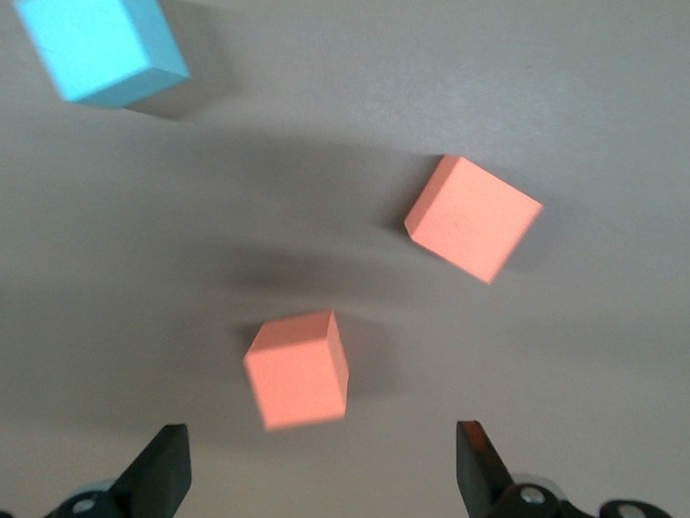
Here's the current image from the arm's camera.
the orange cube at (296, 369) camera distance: 12.4 inches
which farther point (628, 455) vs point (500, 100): point (628, 455)
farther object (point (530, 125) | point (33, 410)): point (33, 410)
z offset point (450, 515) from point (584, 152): 3.4 inches
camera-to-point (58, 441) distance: 16.4 inches
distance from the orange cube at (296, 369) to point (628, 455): 11.9 inches
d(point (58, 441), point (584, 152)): 20.1 inches
